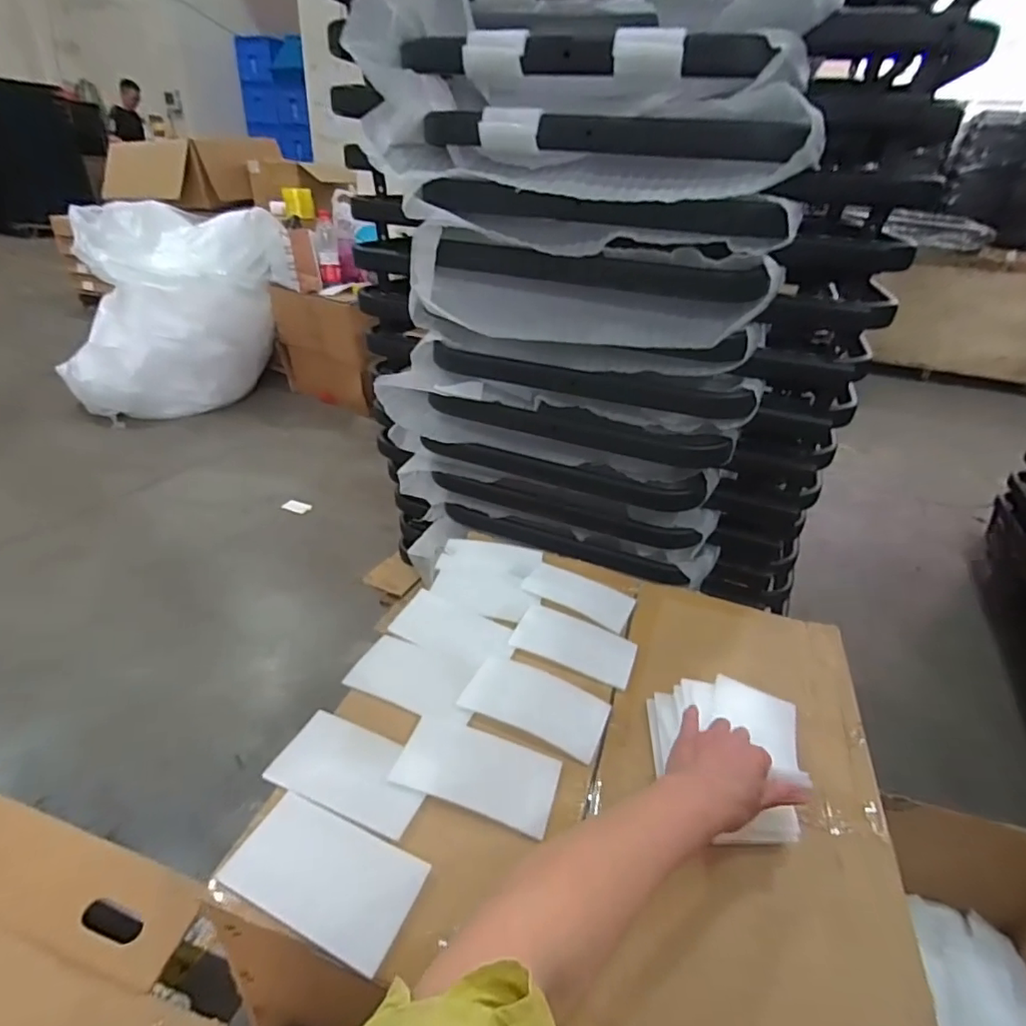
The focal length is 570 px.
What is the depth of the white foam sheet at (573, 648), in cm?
67.6
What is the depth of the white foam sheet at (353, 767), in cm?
50.7
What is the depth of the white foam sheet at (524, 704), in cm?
59.1
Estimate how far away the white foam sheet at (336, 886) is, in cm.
43.4
